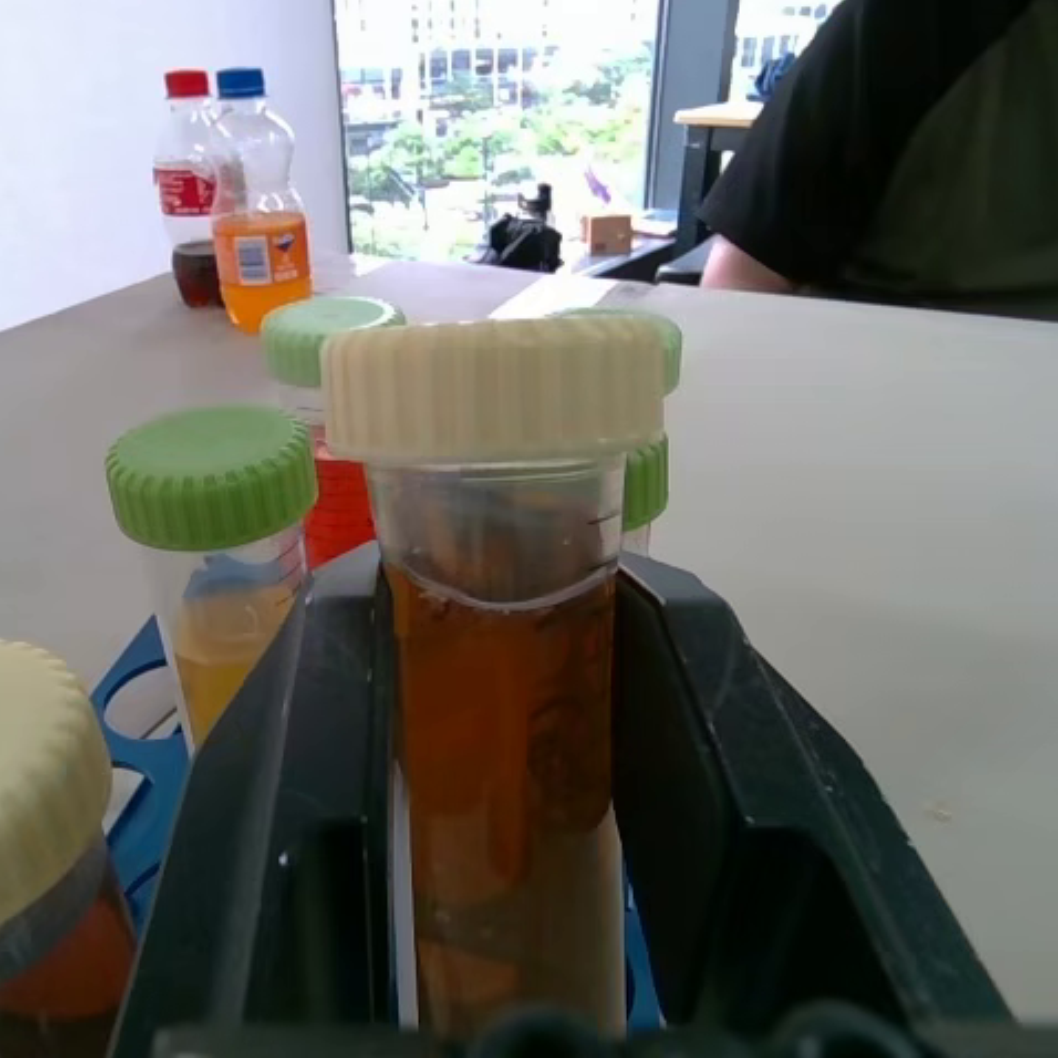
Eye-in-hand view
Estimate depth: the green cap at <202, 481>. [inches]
5.6 inches.
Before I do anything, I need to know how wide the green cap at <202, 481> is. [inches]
1.4 inches.
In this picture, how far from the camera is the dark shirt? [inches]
29.4 inches.
